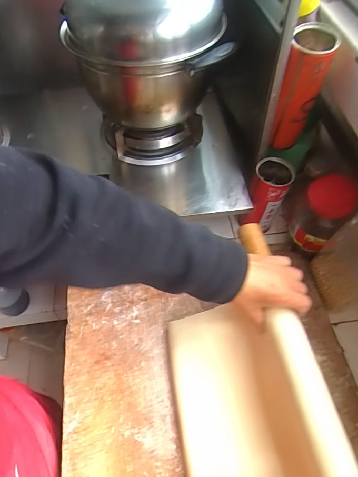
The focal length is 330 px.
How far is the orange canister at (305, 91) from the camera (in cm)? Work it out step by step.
Opposite edges: (323, 22), (270, 146)
Physical size ≈ 21.4 cm
Size in pixels = sqrt((323 - 270)^2 + (146 - 22)^2) = 135 px
Distance from the camera = focal length * physical size / size in pixels = 330 * 21.4 / 135 = 52.3 cm
